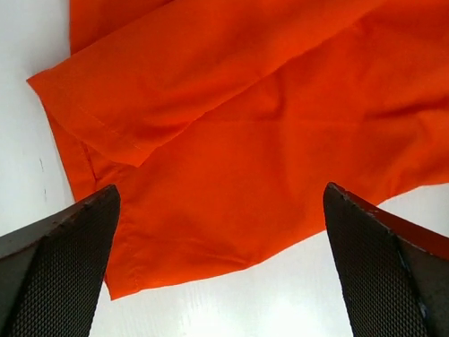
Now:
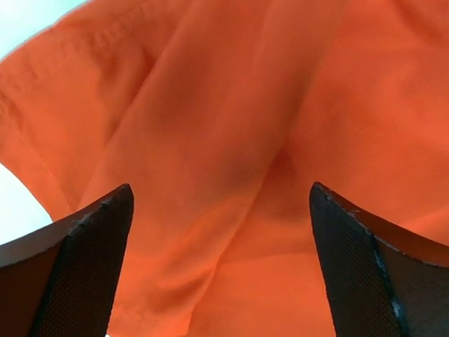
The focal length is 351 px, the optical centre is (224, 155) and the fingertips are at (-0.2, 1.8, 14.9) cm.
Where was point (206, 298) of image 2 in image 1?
[172, 143]
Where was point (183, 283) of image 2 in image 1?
[164, 123]
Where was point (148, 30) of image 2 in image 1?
out of view
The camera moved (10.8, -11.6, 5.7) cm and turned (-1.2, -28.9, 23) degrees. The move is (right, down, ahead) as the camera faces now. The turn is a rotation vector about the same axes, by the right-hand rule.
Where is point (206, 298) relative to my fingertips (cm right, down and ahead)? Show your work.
Same point in image 1: (172, 143)
Lens distortion: small
Without the rotation = (172, 143) rotated by (1.2, 28.9, -23) degrees = (348, 120)
Disparity in y = 120 − 298 = -178 px
Pixels from centre = 120 − 155 = -35 px
Depth = (focal length × move down − pixels from centre × move ahead) ÷ disparity = (351 × (-11.6) − (-35) × 5.7) ÷ (-178) = (-4071.6 − (-199.5)) ÷ (-178) = -3872.1 ÷ (-178) = 21.8 cm
Right of the camera = (x − centre x) × depth ÷ focal length = (206 − 224) × 21.8 ÷ 351 = -1.1 cm
Down from the camera = (y − centre y) × depth ÷ focal length = (298 − 155) × 21.8 ÷ 351 = 8.9 cm
Offset = (right, down, depth) − fingertips = (-1.1, 8.9, 21.8) − (-0.2, 1.8, 14.9) = (-0.9, 7.1, 6.9) cm
Between the fingers? no
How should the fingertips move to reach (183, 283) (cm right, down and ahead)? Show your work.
Same point in image 1: (164, 123)
Lens distortion: small
Without the rotation = (164, 123) rotated by (1.2, 28.9, -23) degrees = (331, 105)
Disparity in y = 105 − 283 = -178 px
Pixels from centre = 105 − 155 = -50 px
Depth = (focal length × move down − pixels from centre × move ahead) ÷ disparity = (351 × (-11.6) − (-50) × 5.7) ÷ (-178) = (-4071.6 − (-285)) ÷ (-178) = -3786.6 ÷ (-178) = 21.3 cm
Right of the camera = (x − centre x) × depth ÷ focal length = (183 − 224) × 21.3 ÷ 351 = -2.5 cm
Down from the camera = (y − centre y) × depth ÷ focal length = (283 − 155) × 21.3 ÷ 351 = 7.8 cm
Offset = (right, down, depth) − fingertips = (-2.5, 7.8, 21.3) − (-0.2, 1.8, 14.9) = (-2.3, 6.0, 6.4) cm
Between the fingers? no
